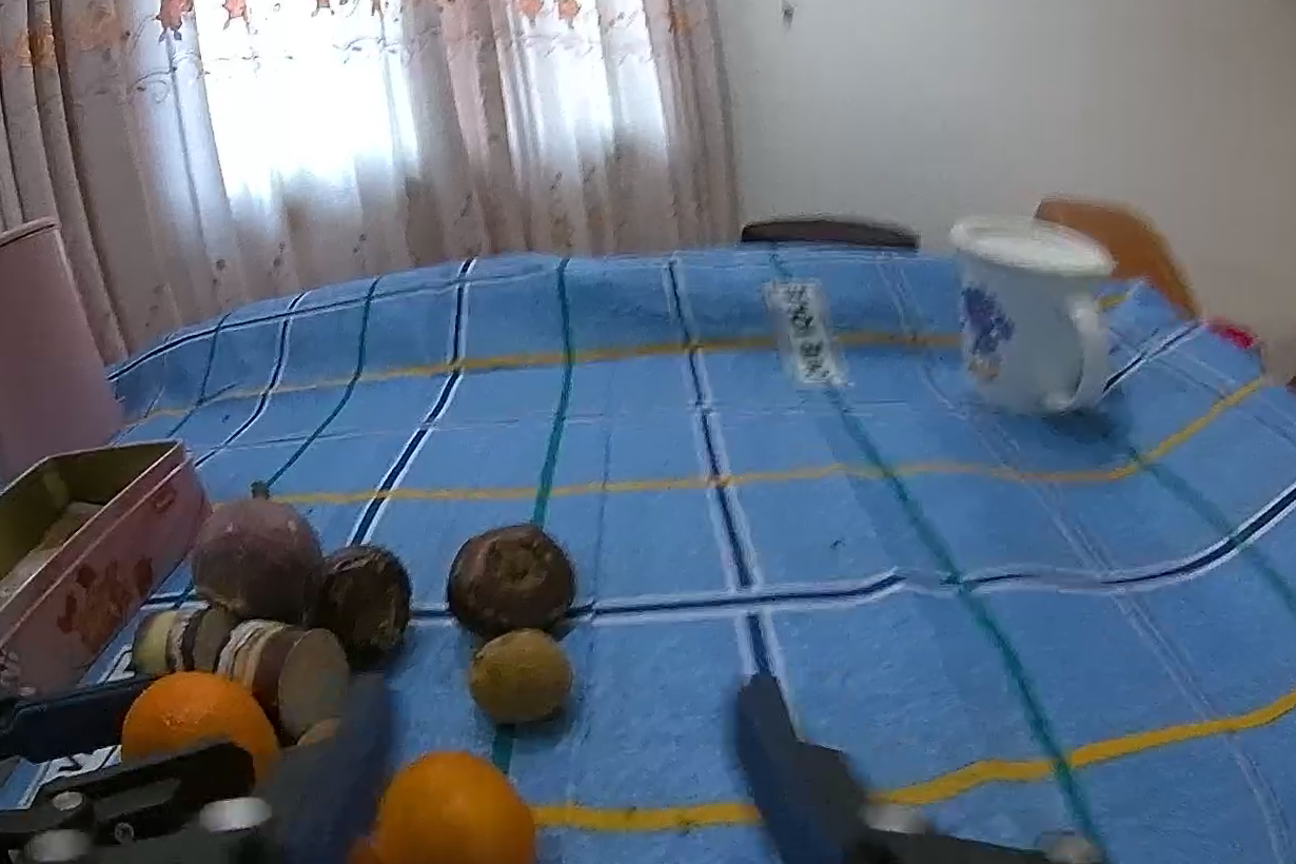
| the small yellow fruit at pixel (519, 674) measured width | 2.8 centimeters |
| the pink jug at pixel (39, 394) to the small yellow fruit at pixel (519, 674) straight line | 50.8 centimeters |
| the pink jug or the small yellow fruit at pixel (519, 674) farther away | The pink jug |
